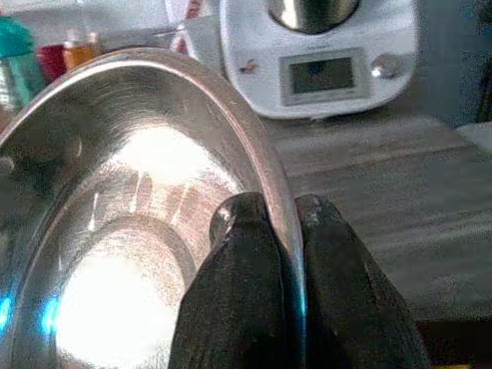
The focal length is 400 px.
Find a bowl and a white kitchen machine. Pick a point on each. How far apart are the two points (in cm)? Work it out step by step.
Bowl: pixel (73, 246), depth ~ 16.6 cm
White kitchen machine: pixel (319, 30), depth ~ 59.7 cm
Gap across the image ~ 32.2 cm
Depth gap = 59.7 - 16.6 = 43.1 cm
Distance = sqrt(gap across the image**2 + depth gap**2) = sqrt(32.2**2 + 43.1**2) = 53.8 cm
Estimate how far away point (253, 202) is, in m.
0.09
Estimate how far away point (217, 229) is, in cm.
8.4
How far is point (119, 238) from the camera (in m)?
0.15
